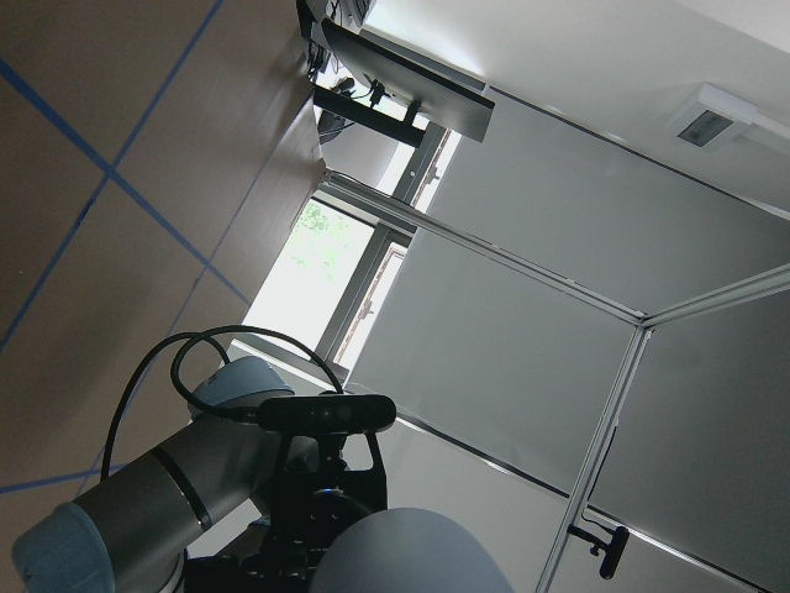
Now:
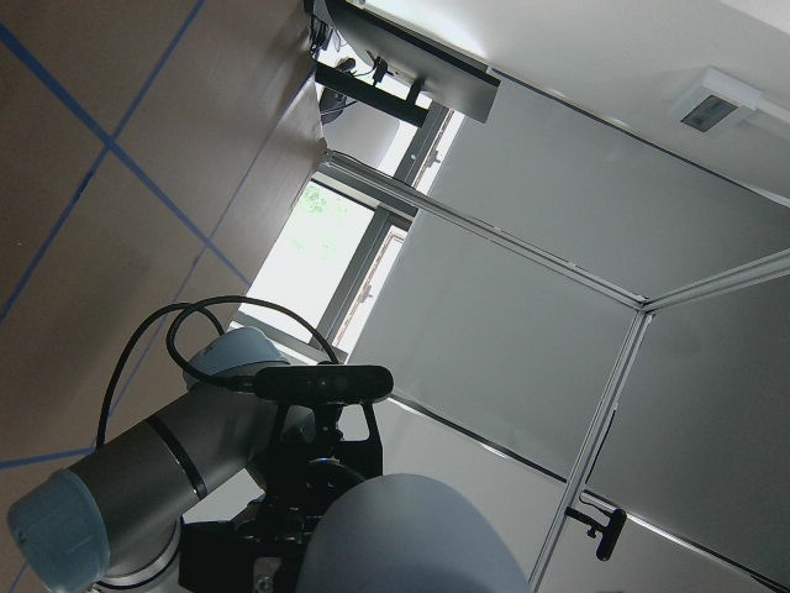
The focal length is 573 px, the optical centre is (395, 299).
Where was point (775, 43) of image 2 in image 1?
[769, 60]
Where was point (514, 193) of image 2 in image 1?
[513, 209]
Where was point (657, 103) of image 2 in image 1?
[653, 119]
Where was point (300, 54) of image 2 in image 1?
[298, 79]
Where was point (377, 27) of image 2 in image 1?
[374, 53]
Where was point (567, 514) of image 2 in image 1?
[569, 532]
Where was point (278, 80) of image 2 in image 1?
[276, 104]
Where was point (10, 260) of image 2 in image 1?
[10, 288]
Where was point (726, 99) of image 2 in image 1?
[722, 114]
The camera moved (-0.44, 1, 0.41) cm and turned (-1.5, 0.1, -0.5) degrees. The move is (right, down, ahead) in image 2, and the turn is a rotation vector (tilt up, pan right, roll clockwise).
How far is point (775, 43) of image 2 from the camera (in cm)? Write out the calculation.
In image 1: (769, 60)
Lens distortion: small
Without the rotation = (769, 60) rotated by (1.5, -0.1, 0.5) degrees = (774, 46)
Shift in y = 46 - 43 = 3 px, too small to triangulate
Depth by eye ≈ 206.7 cm
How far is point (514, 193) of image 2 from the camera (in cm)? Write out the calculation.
In image 1: (513, 209)
Lens distortion: small
Without the rotation = (513, 209) rotated by (1.5, -0.1, 0.5) degrees = (513, 195)
Shift in y = 195 - 193 = 2 px, too small to triangulate
Depth by eye ≈ 289.7 cm
